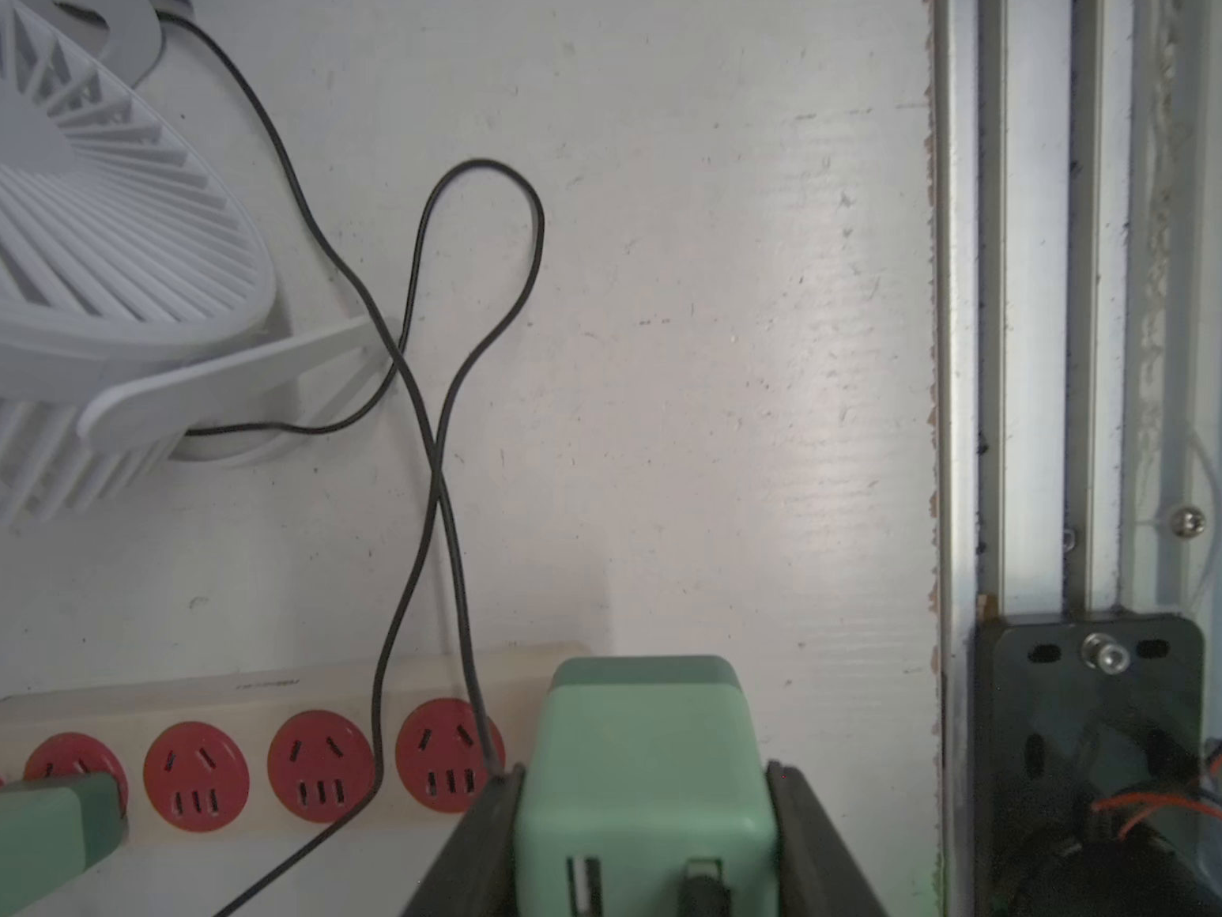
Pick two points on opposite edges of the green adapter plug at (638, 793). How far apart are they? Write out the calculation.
Actual span: about 3.5 cm
Edge pixels: (522, 793), (768, 793)
Apparent span = 768 - 522 = 246 px
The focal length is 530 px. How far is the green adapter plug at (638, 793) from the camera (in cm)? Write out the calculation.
Depth = focal length * actual span / apparent span = 530 * 3.5 / 246 = 7.5 cm
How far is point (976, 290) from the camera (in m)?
0.180
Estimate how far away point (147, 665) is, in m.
0.212
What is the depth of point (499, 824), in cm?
7.5
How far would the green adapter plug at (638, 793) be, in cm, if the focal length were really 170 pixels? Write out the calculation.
Depth = focal length * actual span / apparent span = 170 * 3.5 / 246 = 2.4 cm
